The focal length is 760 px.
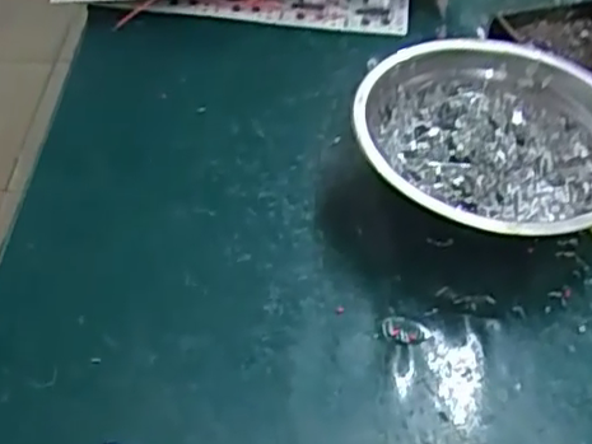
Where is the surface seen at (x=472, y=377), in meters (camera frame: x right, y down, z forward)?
(0.069, 0.062, 0.307)

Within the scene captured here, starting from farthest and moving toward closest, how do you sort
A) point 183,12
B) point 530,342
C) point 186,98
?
1. point 183,12
2. point 186,98
3. point 530,342

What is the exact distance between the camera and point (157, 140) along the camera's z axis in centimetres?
38.4

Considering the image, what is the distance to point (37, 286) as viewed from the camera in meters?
0.323

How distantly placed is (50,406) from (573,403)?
204 millimetres

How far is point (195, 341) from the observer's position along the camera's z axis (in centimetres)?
30.9

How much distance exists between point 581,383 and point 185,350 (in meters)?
0.157

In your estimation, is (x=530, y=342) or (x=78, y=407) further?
(x=530, y=342)

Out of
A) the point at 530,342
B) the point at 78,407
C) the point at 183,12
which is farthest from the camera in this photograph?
the point at 183,12

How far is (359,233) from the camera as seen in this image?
1.164 ft

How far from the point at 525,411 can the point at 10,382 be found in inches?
7.96

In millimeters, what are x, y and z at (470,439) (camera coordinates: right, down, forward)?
(65, 82, 290)

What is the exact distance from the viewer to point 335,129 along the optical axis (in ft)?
1.308

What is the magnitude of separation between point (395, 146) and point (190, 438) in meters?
0.175

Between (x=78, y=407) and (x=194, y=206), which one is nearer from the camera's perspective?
(x=78, y=407)

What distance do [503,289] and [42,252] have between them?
20.5 centimetres

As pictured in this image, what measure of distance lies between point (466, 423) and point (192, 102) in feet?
0.707

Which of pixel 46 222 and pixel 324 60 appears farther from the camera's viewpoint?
pixel 324 60

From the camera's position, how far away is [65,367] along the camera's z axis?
297mm

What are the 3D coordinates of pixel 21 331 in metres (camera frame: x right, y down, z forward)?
(-0.115, 0.046, 0.307)

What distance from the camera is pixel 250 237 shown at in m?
0.349

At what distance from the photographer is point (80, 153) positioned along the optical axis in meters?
0.380

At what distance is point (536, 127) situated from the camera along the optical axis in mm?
393
